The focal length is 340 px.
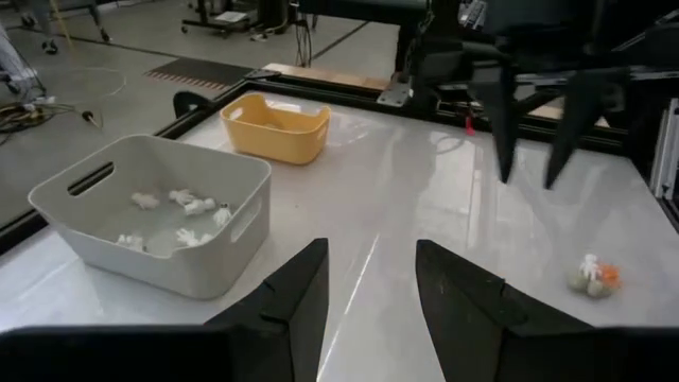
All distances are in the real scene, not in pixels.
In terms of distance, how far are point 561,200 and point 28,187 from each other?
2.327 m

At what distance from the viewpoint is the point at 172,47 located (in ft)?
11.816

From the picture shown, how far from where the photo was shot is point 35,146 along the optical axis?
2.058 metres

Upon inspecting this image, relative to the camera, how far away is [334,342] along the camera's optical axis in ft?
0.978

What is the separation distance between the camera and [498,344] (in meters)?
0.061

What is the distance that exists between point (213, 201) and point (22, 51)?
4334mm

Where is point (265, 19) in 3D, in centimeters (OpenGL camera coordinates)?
(-92.4, 210.0, -411.2)

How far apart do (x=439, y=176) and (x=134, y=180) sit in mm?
404

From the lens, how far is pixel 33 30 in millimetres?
3674

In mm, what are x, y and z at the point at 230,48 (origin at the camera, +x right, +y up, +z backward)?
(-1178, 1537, -3603)

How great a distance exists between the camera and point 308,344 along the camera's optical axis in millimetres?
73

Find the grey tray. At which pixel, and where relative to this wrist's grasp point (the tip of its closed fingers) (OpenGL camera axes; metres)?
(150, 224), offset (-0.232, -0.016, -0.285)

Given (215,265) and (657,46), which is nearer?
(657,46)

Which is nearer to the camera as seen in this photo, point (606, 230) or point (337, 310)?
point (337, 310)

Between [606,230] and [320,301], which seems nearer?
[320,301]

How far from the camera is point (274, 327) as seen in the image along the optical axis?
0.184 ft

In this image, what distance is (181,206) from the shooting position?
1.359 feet

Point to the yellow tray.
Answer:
[274,127]

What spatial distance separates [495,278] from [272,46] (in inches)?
159.81
